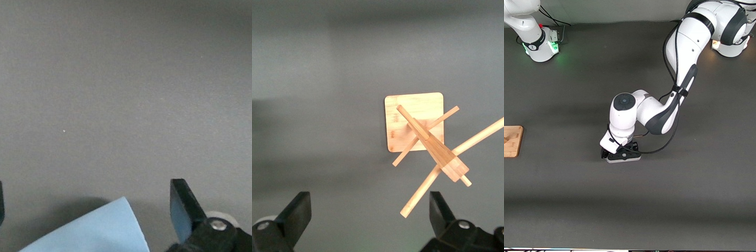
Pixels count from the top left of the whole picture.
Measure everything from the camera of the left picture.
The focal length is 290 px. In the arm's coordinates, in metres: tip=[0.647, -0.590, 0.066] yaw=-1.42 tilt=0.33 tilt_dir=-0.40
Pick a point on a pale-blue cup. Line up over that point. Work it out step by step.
Pale-blue cup: at (89, 244)
Spot straight below the gripper: (78, 183)
Error right in the picture ≈ 0.003 m
Error up in the picture ≈ -0.030 m
Picture right, in the arm's axes = (cos(yaw), sin(yaw)) = (cos(-1.42), sin(-1.42)) = (0.150, -0.989)
Picture up, in the arm's axes = (-sin(yaw), cos(yaw)) = (0.989, 0.150)
Move = error right × picture right + error up × picture up = 0.003 × (0.150, -0.989) + (-0.030) × (0.989, 0.150) = (-0.029, -0.007) m
Goal = tip + move = (0.647, -0.590) + (-0.029, -0.007) = (0.618, -0.597) m
Length of the move = √((-0.029)² + (-0.007)²) = 0.030 m
Lined up before moving (within 0.02 m)? 0.030 ≥ 0.02, so no
